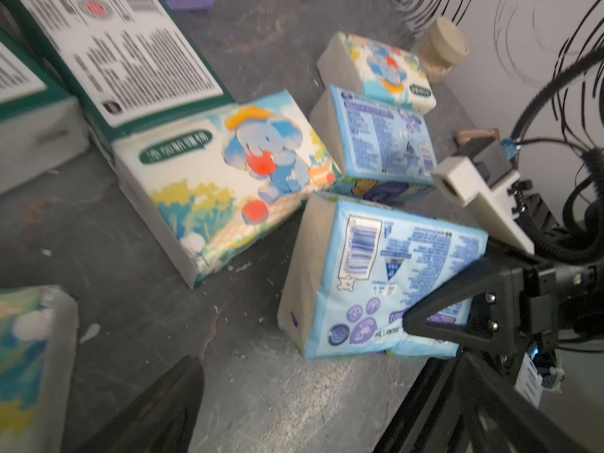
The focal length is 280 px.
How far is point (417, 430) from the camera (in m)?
0.25
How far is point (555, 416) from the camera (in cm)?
34.4
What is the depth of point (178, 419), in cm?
8.1
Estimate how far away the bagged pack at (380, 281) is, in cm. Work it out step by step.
Actual size ≈ 9.4 cm
Edges: (363, 352), (399, 211)
Apparent size = √((399 − 363)² + (352 − 211)²) = 146 px
Depth = focal length × actual size ÷ apparent size = 280 × 9.4 ÷ 146 = 18.0 cm
